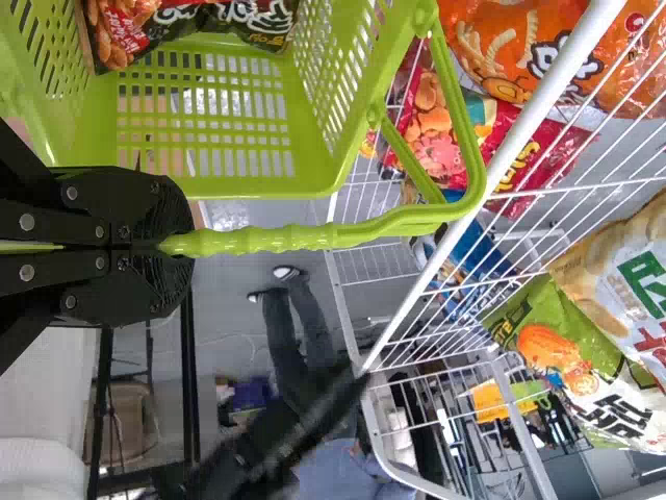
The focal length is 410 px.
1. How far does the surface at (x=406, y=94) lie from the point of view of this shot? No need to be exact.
54 cm
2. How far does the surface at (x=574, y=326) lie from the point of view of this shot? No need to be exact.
44 cm
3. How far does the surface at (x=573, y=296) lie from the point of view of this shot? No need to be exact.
40 cm
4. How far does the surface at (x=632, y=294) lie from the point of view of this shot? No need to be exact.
35 cm
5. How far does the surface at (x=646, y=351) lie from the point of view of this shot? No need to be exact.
36 cm
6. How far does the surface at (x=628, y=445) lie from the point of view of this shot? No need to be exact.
46 cm
